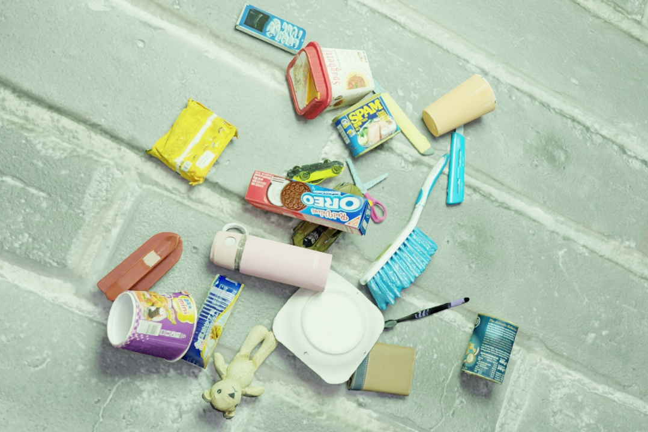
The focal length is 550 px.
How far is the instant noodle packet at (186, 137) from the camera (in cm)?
94.1
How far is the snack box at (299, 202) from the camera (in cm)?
92.9
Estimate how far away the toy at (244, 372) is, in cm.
90.1
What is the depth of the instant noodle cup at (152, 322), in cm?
84.0
